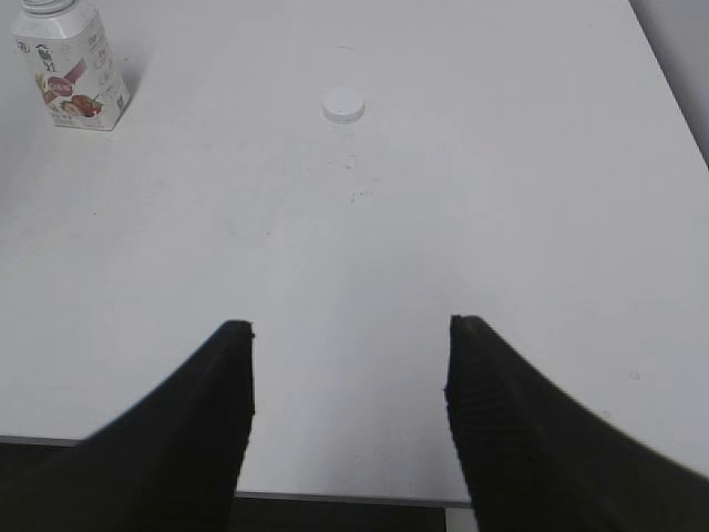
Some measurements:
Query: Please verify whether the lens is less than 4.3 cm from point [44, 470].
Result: no
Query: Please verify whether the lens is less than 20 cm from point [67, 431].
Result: no
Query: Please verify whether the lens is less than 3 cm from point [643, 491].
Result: no
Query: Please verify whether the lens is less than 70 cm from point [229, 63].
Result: yes
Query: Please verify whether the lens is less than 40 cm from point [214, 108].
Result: no
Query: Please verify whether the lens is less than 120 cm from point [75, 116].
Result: yes
